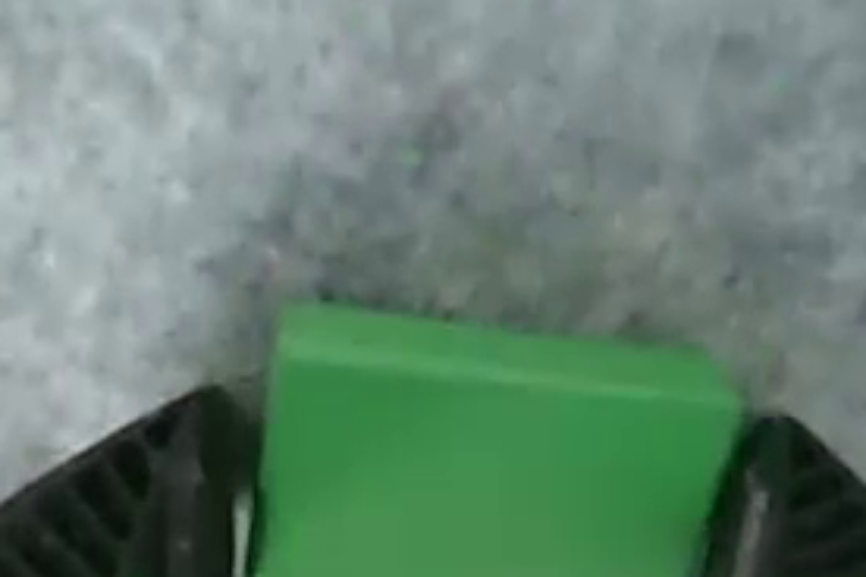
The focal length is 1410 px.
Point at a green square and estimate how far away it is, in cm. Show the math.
Pixel: (484, 500)
Endpoints: (257, 512), (696, 567)
Size in the image = √((696 − 257)² + (567 − 512)²) = 442 px
True size ≈ 3.6 cm
Depth = focal length × true size ÷ size in the image = 1410 × 3.6 ÷ 442 = 11.5 cm
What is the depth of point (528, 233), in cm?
11.4
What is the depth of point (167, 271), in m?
0.114
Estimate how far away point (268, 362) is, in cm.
11.7
